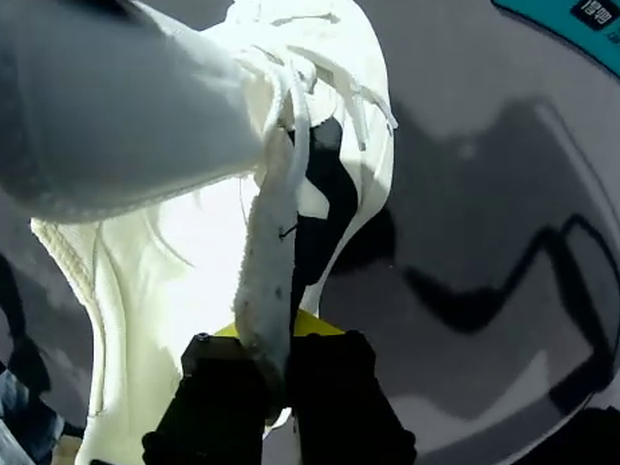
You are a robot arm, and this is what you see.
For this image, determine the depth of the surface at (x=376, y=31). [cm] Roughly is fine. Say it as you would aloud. eighteen centimetres
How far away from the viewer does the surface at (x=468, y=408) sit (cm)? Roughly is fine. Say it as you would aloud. twenty centimetres
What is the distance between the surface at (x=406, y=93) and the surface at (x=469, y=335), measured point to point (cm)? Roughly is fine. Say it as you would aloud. twenty centimetres
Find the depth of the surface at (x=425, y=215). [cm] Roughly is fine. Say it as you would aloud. nineteen centimetres
